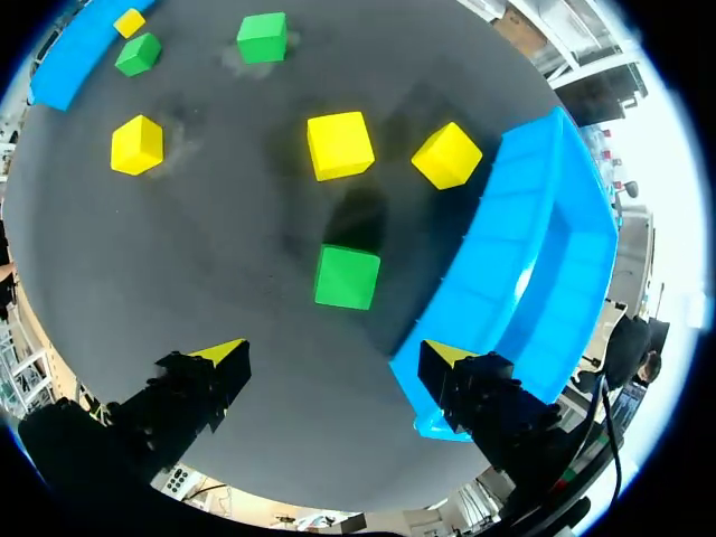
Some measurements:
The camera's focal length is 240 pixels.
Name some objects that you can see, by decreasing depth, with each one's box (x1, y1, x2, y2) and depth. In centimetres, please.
1. green cube: [314, 245, 380, 310], 11.7 cm
2. yellow cube: [412, 122, 482, 190], 11.6 cm
3. yellow cube: [308, 112, 375, 181], 10.8 cm

